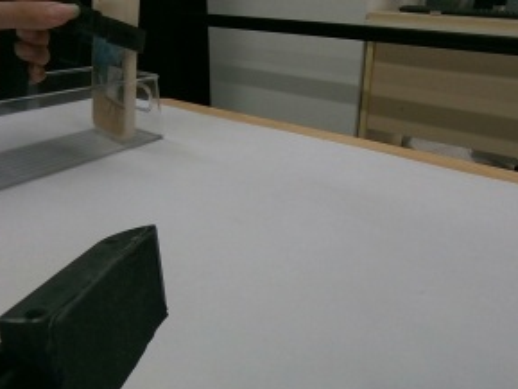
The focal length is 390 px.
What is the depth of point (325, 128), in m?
1.63
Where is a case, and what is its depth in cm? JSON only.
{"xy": [117, 88], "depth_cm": 40.8}
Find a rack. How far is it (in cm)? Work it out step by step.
Position in the image: (27, 162)
Endpoints: (28, 94), (53, 173)
Span in pixels = √((53 − 28)² + (173 − 94)²) = 83 px
Real span ≈ 7.4 cm
Distance from the camera = focal length × real span / span in pixels = 390 × 7.4 / 83 = 34.8 cm
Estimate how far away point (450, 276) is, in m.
0.26
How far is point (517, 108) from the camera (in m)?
1.29
